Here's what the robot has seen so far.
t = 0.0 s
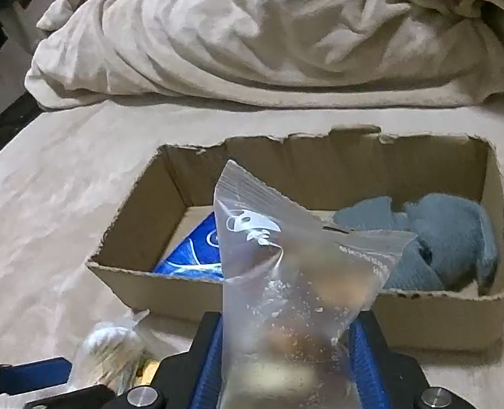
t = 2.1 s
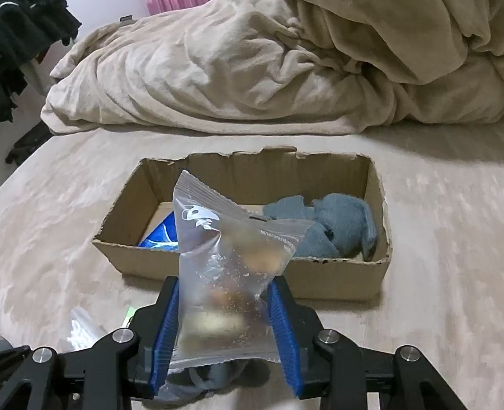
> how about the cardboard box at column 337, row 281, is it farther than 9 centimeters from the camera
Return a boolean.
True
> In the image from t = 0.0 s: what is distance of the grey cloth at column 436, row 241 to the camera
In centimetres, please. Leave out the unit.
20.9
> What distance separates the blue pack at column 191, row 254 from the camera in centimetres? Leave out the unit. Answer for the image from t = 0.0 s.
28.6
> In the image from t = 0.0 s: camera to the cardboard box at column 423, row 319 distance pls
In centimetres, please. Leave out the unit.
17.7
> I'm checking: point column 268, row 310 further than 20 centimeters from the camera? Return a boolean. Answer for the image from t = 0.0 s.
False
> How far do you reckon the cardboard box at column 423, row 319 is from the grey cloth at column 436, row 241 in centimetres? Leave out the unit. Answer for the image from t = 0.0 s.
5.2
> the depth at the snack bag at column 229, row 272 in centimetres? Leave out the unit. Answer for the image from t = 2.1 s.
12.0
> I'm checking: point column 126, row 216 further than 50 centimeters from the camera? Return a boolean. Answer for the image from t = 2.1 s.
False
